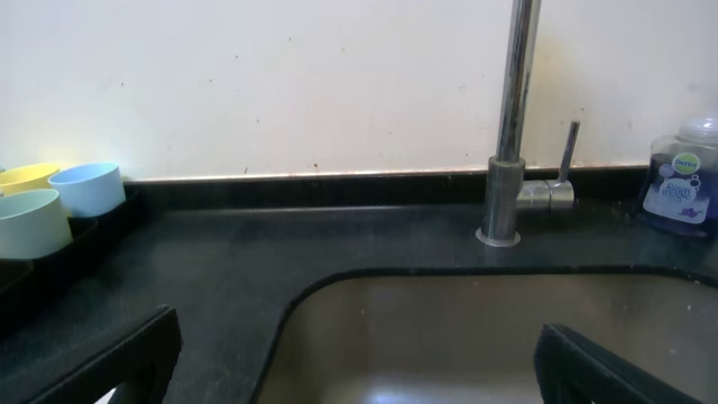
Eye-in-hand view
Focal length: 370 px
If the gripper was sweeping rightward in the camera view to line up with the faucet and stopped now, which describes its error, stopped short or overshot? Stopped short
Laying a cloth over one half of the frame, right or left, which half leaves the faucet covered? Right
